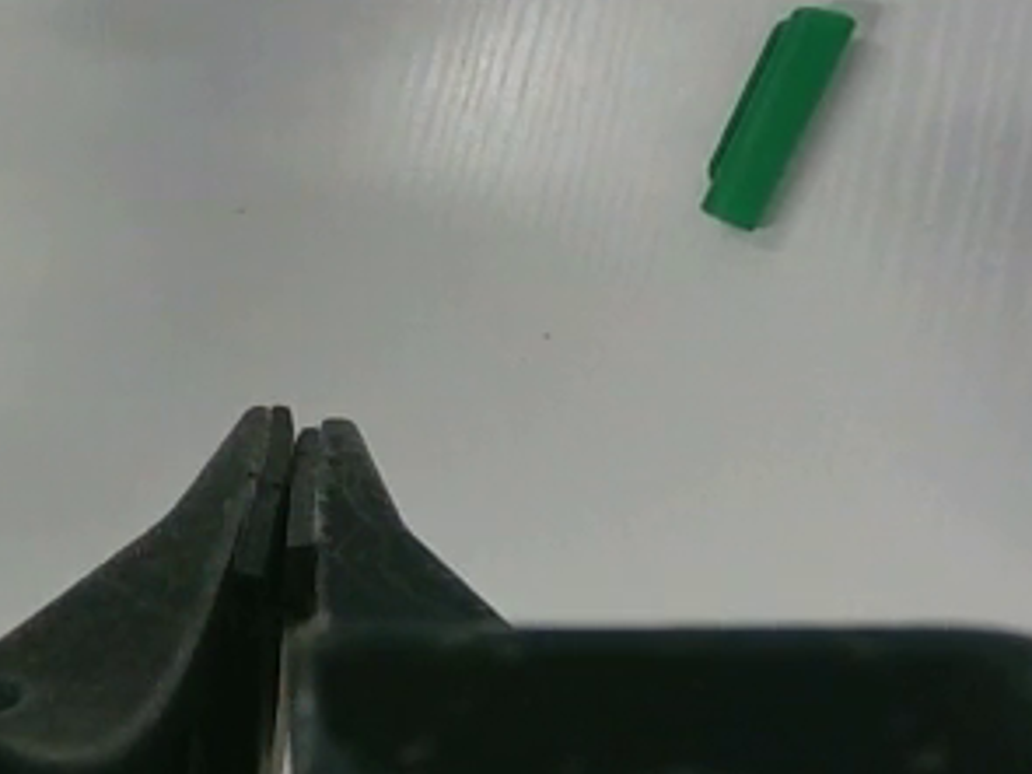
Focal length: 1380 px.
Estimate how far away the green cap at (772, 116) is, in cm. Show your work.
Physical size: about 4.1 cm
Opposite edges: (725, 218), (824, 9)
Apparent size = sqrt((824 - 725)^2 + (218 - 9)^2) = 231 px
Depth = focal length * physical size / apparent size = 1380 * 4.1 / 231 = 24.5 cm
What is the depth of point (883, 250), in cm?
24.2
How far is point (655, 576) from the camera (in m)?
0.254
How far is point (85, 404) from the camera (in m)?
0.327
